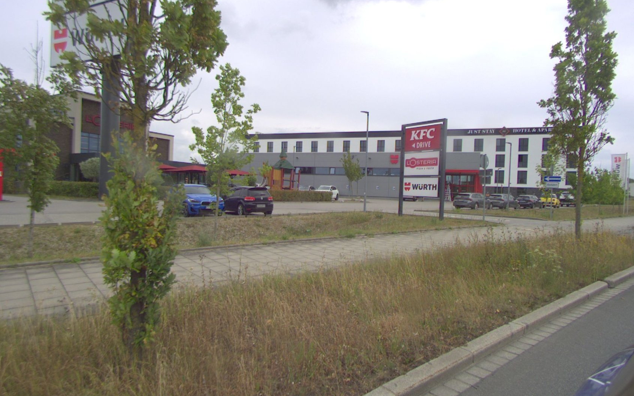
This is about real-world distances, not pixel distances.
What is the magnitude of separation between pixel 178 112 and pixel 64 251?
11.1 meters

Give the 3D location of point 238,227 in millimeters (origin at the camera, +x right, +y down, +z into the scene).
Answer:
(-3519, 1270, 16501)

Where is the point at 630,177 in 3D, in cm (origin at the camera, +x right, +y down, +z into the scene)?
(4168, -265, 5140)

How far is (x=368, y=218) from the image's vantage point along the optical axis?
697 inches

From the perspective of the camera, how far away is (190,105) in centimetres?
340

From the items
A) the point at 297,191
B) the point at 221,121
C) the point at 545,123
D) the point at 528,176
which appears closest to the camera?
the point at 545,123

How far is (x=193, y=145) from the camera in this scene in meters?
12.6

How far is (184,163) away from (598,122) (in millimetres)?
38100

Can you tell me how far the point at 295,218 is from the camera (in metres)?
18.4

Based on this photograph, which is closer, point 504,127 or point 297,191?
point 297,191

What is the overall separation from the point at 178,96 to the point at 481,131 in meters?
84.4

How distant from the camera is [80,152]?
34.8 meters

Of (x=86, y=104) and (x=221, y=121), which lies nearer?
(x=221, y=121)

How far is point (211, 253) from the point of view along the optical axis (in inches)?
291

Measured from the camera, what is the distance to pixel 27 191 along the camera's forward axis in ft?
103

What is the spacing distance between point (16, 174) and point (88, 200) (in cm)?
1513

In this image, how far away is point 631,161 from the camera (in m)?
45.9

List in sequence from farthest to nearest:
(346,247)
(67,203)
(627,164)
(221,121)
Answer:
1. (627,164)
2. (67,203)
3. (221,121)
4. (346,247)

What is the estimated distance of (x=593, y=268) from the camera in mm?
7023

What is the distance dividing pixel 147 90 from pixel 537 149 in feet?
281

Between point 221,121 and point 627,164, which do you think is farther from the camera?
point 627,164

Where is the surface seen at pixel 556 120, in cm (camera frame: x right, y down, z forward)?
(637, -200, 1021)

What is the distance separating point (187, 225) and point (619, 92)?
48.4 feet
